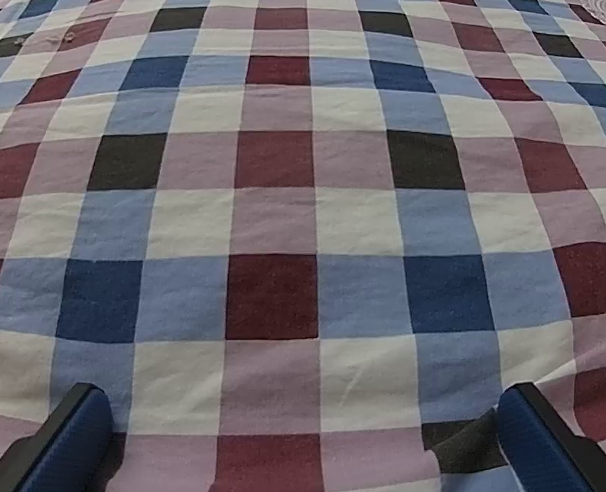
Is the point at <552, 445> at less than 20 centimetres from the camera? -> yes
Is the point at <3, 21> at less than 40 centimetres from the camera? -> yes
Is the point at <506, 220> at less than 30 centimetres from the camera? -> yes
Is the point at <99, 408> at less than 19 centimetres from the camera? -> yes
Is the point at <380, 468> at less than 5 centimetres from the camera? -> no
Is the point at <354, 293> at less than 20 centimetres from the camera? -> yes
